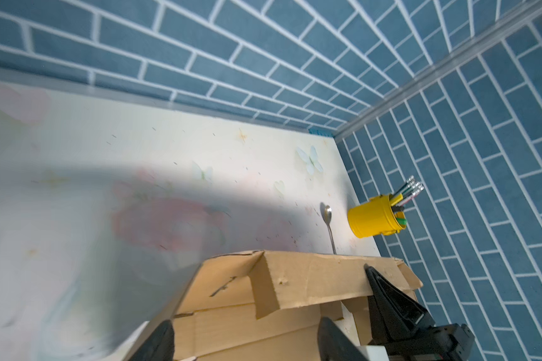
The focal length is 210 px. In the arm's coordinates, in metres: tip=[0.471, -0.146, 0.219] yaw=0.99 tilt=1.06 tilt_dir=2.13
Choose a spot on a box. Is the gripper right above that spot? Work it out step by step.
Box: at (268, 302)
Going straight down, the gripper lands at: (133, 322)
Gap right in the image ≈ 0.080 m
Gap up in the image ≈ 0.014 m
Image right, in the arm's axes = (cos(yaw), sin(yaw)) = (cos(0.99), sin(0.99)) = (0.549, 0.836)
Image up, in the arm's axes = (-sin(yaw), cos(yaw)) = (-0.836, 0.549)
Move = gap right * image right + gap up * image up = 0.080 * (0.549, 0.836) + 0.014 * (-0.836, 0.549) = (0.032, 0.075) m
Goal = tip + move = (0.471, -0.146) + (0.032, 0.075) = (0.503, -0.071) m
Length of the move = sqrt(0.032^2 + 0.075^2) = 0.082 m
Lined up (within 0.02 m)? 0.082 >= 0.02, so no
